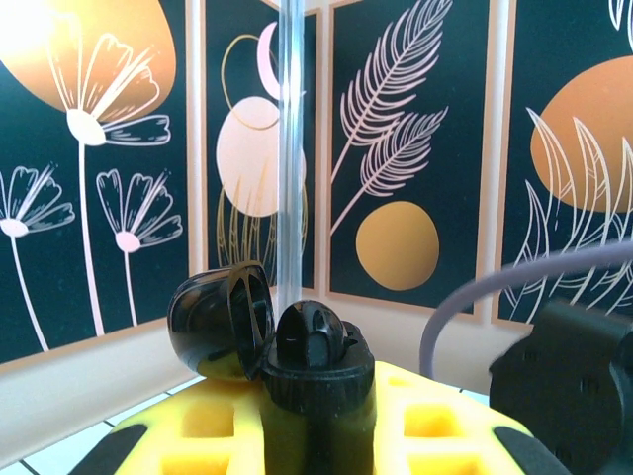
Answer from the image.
Distance of the black charging case seen at (316, 371) from the lens (m)?
Answer:
~0.062 metres.
Distance of pixel (327, 120) from the lens (m)?
Answer:
~0.852 metres.
Distance of pixel (384, 398) from the lens (m)?
Answer:
~0.071 metres.
Distance of pixel (445, 358) from the lens (m)?
Answer:
~0.747 metres.
